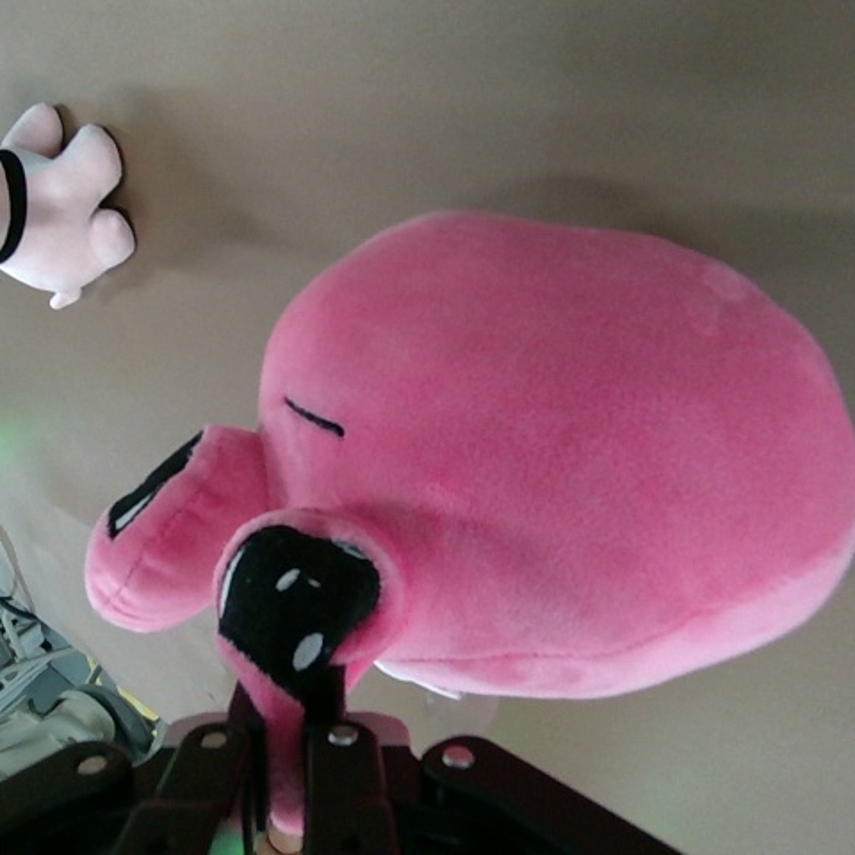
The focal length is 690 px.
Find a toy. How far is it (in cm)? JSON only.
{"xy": [547, 464], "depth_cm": 16.6}
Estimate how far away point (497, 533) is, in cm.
16.6
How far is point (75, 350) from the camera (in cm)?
62.7
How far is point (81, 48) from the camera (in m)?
0.44
